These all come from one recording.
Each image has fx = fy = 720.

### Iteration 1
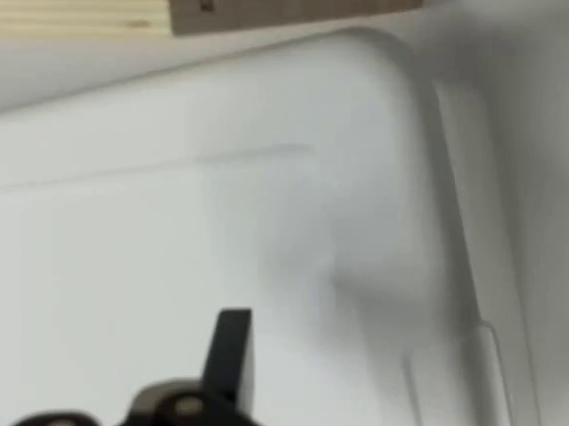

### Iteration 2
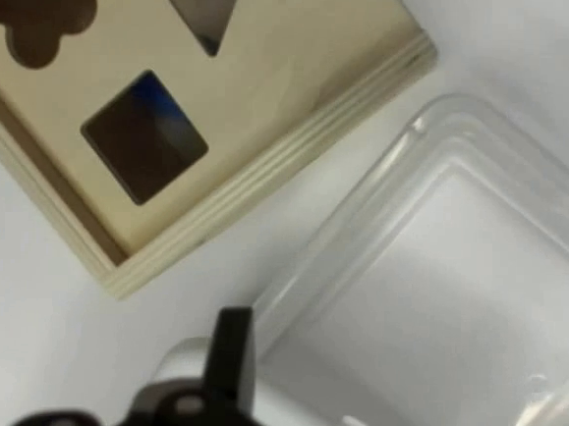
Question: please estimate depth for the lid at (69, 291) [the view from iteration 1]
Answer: 23 centimeters

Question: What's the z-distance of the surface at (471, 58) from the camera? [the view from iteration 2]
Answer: 35 centimeters

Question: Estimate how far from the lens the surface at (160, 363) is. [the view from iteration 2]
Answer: 42 centimeters

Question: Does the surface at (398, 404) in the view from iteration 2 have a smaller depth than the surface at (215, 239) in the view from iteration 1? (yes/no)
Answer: No

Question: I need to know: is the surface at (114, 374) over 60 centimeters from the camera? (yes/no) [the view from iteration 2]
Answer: No

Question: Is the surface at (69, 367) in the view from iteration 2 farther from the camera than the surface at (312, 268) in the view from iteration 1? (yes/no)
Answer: Yes

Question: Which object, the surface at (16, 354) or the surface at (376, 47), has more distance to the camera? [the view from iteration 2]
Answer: The surface at (16, 354)

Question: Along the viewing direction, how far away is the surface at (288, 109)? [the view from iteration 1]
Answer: 16 centimeters

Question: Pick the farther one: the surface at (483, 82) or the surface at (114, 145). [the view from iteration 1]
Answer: The surface at (483, 82)

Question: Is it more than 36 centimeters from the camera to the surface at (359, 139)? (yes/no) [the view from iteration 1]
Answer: No

